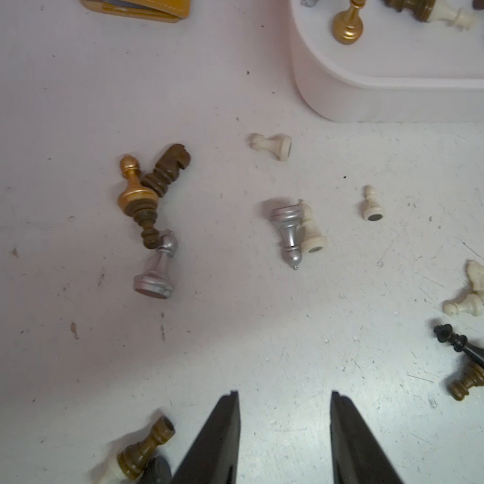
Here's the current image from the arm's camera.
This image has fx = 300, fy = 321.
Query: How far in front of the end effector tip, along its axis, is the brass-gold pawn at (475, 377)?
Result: 0.086 metres
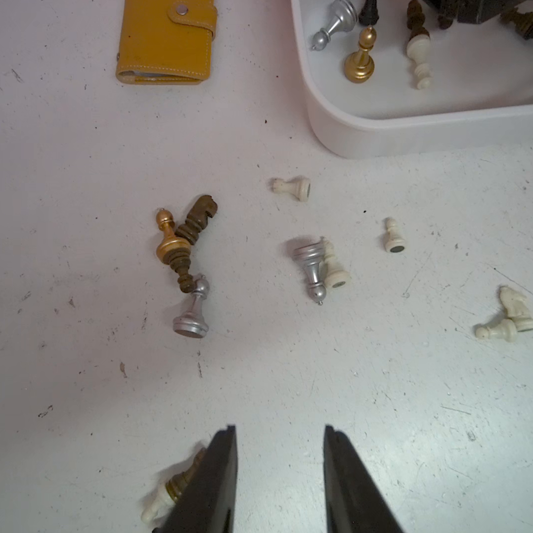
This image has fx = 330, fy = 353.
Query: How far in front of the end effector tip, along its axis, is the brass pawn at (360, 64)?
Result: 0.254 metres
